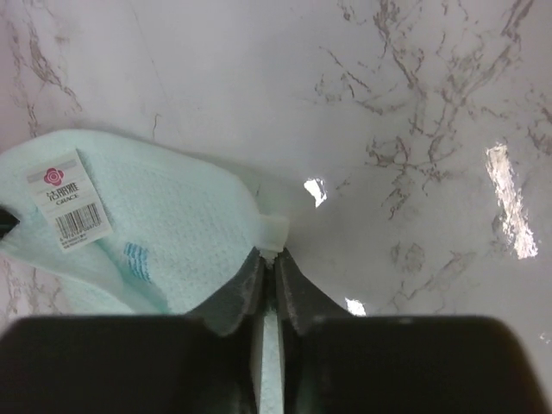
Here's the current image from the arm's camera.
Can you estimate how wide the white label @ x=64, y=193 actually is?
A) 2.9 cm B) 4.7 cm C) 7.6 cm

A)

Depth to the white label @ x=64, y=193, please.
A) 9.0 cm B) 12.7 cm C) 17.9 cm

C)

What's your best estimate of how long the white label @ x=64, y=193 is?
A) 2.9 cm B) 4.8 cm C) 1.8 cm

B)

